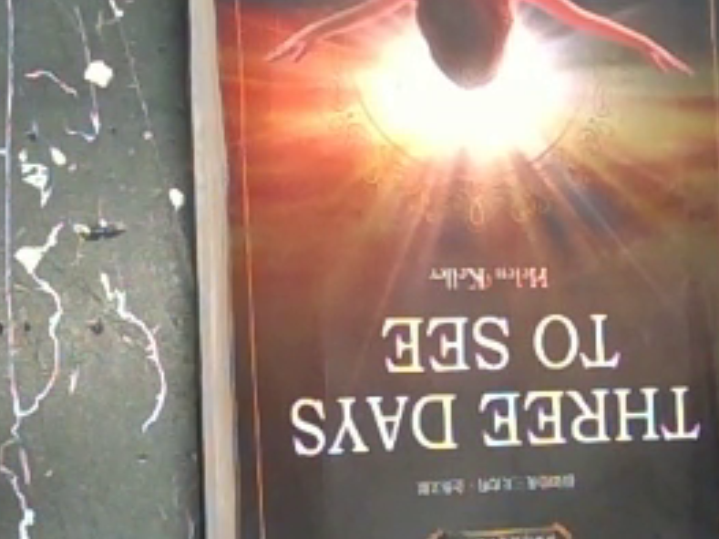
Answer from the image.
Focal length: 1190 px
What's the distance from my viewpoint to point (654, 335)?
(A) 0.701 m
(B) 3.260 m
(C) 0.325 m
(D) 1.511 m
C
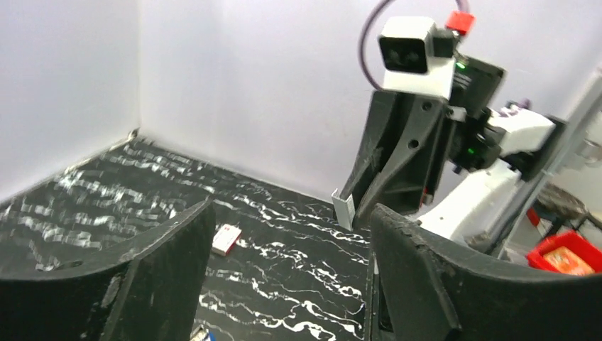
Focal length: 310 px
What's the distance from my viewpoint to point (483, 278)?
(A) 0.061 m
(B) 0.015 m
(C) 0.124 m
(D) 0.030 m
A
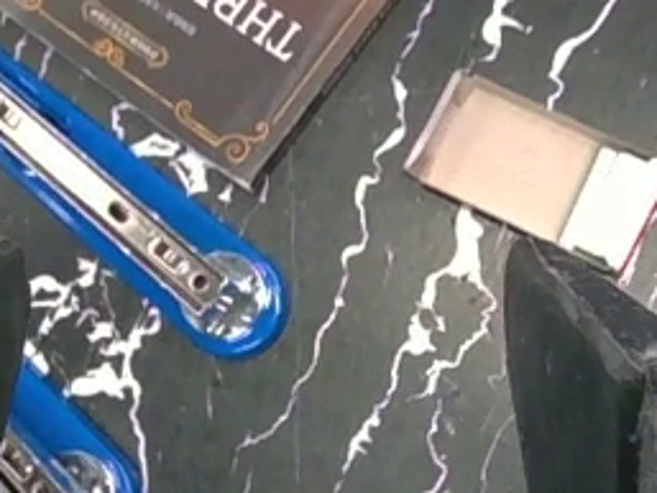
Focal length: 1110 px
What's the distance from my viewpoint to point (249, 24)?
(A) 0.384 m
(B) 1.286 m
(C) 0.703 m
A
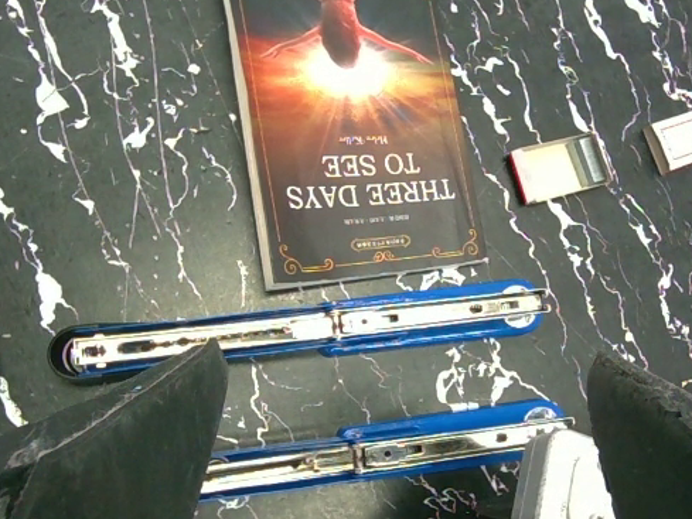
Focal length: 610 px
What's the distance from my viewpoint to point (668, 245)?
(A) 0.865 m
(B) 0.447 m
B
